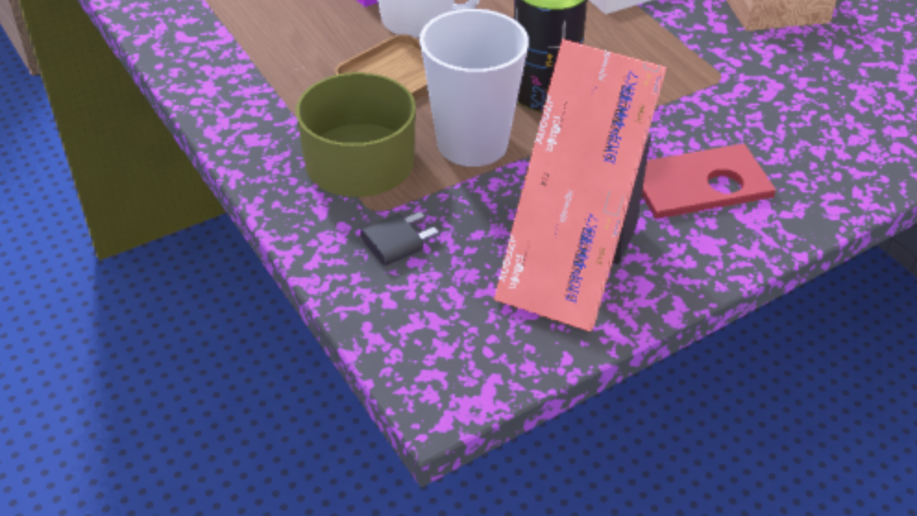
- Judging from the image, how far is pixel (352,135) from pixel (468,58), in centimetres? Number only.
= 13
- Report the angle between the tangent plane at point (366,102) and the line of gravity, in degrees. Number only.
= 2
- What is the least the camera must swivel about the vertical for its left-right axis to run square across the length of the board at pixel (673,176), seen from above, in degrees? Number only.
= 75
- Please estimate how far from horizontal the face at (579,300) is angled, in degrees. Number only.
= 55
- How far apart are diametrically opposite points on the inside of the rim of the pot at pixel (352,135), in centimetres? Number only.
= 10
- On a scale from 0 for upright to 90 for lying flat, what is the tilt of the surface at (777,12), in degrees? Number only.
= 0
